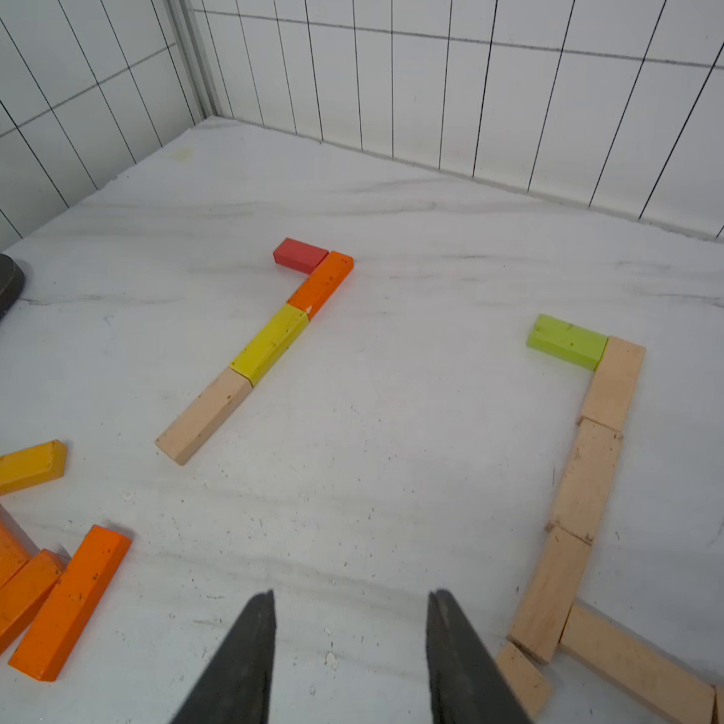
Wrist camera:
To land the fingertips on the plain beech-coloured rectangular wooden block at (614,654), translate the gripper 151 mm to the right, 155 mm down and 88 mm forward.
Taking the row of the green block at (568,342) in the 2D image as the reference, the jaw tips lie below it.
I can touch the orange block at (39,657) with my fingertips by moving 199 mm to the left, 183 mm down and 100 mm forward.
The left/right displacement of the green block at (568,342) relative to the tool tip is 190 mm to the right.
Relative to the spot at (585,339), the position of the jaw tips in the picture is lower.
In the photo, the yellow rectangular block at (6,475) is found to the left of the gripper.
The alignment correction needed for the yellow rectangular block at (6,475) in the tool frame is 287 mm to the left and 139 mm down.
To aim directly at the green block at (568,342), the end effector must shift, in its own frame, down.
